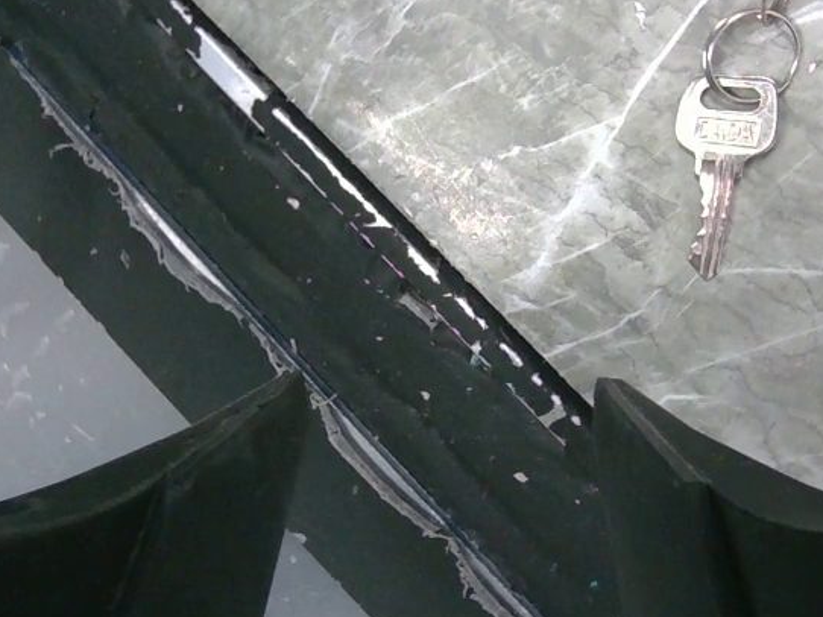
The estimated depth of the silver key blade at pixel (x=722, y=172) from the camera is 17.7 centimeters.
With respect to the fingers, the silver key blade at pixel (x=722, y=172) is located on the right.
